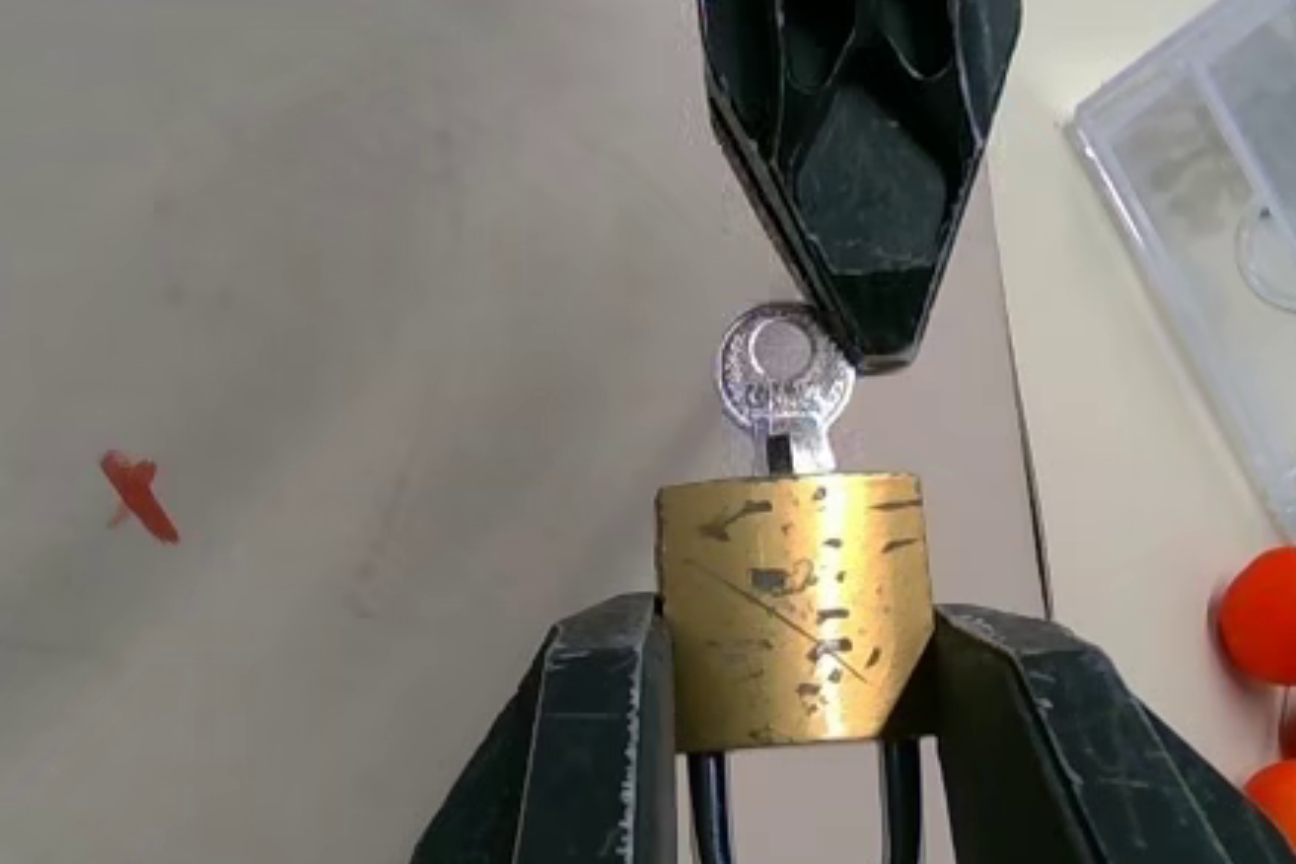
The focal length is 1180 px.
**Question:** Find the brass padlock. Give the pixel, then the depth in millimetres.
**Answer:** (794, 613), 101 millimetres

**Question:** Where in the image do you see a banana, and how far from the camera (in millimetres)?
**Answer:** Banana not visible.

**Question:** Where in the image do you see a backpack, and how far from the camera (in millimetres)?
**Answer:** Backpack not visible.

